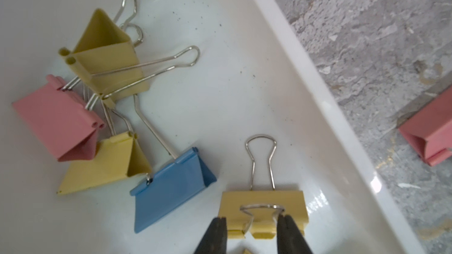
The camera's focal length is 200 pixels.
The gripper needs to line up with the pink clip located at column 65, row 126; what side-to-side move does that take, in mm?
Left 102 mm
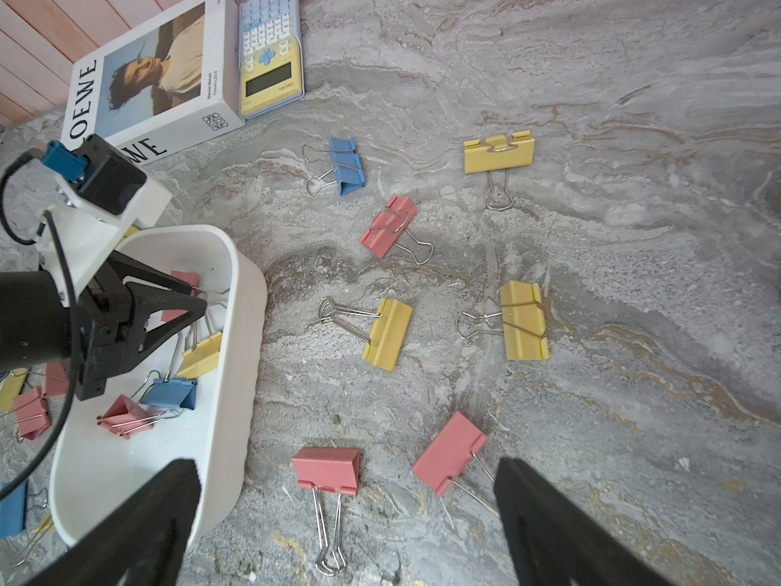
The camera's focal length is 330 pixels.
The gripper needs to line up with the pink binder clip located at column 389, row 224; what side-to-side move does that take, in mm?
Right 31 mm
